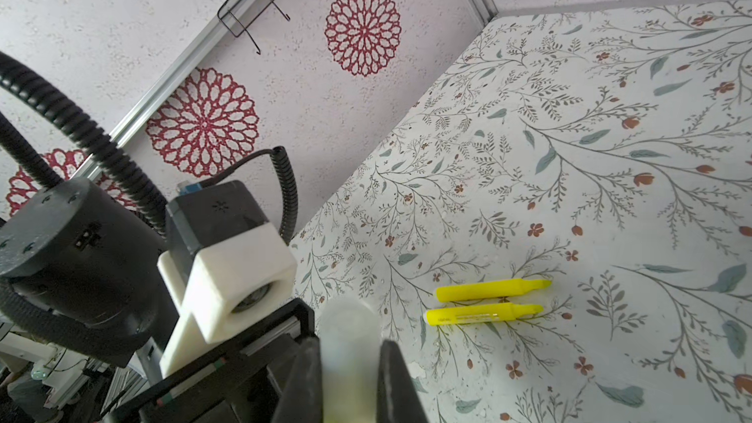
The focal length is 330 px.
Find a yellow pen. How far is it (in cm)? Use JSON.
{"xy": [505, 311], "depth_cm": 32.5}
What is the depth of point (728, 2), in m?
0.372
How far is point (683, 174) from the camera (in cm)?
30.4
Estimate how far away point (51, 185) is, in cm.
18.9
